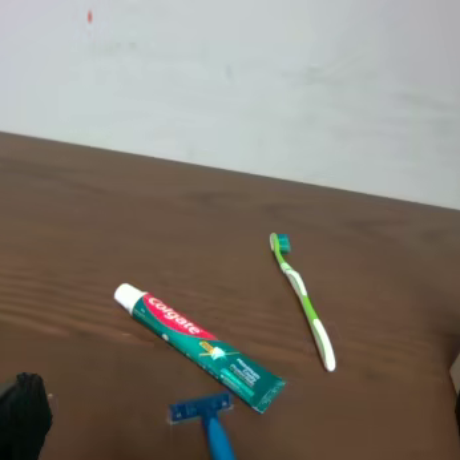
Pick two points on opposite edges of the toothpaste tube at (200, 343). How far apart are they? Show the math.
True size ≈ 14.5 cm
Edges: (122, 284), (273, 398)
Apparent size = √((273 − 122)² + (398 − 284)²) = 189 px
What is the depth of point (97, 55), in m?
0.541
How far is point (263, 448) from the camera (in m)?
0.267
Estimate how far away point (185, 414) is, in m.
0.274
